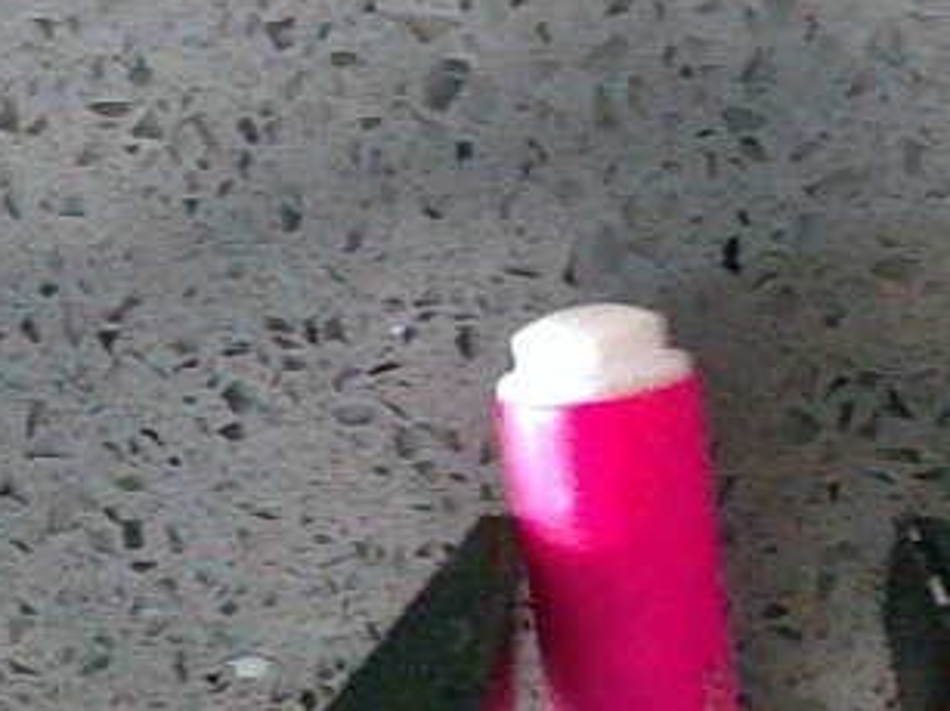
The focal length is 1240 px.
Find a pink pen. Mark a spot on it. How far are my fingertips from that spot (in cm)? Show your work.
Where the fingertips would meet: at (676, 560), depth ~ 10.0 cm
Pink pen: at (601, 400), depth ~ 9.0 cm
Ahead = object depth - fingertip depth = 9.0 - 10.0 = -1.0 cm
Right of the fingertips ~ -0.6 cm
Down from the fingertips ~ -1.4 cm
Straight-line distance = sqrt(ahead**2 + right**2 + down**2) = sqrt((-1.0)**2 + (-0.6)**2 + (-1.4)**2) = 1.8 cm
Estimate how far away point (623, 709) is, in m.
0.093
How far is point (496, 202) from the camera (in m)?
0.106
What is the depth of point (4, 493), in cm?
11.3
